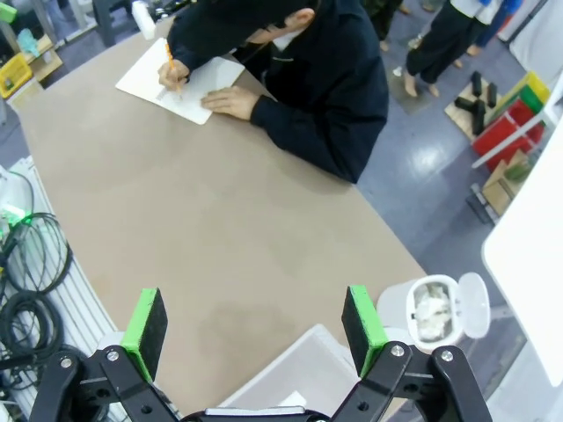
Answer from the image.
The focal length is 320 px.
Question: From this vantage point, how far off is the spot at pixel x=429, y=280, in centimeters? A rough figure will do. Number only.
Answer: 54

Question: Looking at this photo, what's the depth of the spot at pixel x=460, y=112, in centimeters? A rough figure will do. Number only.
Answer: 204

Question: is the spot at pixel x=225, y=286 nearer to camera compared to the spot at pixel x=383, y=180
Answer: Yes.

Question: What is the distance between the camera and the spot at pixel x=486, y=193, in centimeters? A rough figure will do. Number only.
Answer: 169

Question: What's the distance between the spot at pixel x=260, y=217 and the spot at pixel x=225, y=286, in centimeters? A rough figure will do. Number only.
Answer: 16

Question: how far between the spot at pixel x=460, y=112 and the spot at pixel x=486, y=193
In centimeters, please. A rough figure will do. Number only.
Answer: 73

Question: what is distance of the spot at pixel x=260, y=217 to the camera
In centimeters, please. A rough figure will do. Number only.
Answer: 67

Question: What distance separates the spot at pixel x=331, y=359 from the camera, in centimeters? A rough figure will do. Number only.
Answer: 60

